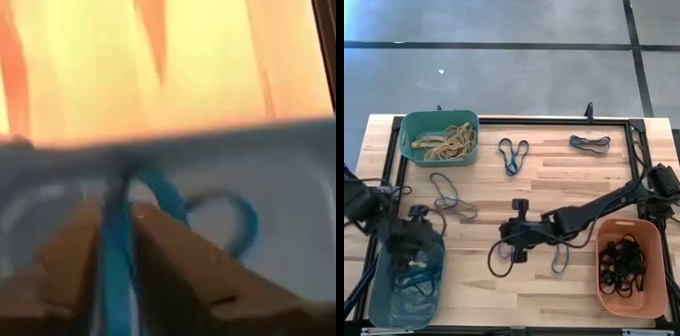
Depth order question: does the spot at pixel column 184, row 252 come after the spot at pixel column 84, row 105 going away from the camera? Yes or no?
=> no
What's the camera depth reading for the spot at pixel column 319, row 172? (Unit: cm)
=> 32.0
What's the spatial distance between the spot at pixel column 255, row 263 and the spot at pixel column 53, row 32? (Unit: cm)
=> 20.5
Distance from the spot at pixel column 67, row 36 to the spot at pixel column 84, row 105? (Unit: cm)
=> 4.8
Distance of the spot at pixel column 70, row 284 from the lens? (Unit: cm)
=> 6.3
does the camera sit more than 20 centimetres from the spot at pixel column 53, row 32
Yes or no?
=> yes
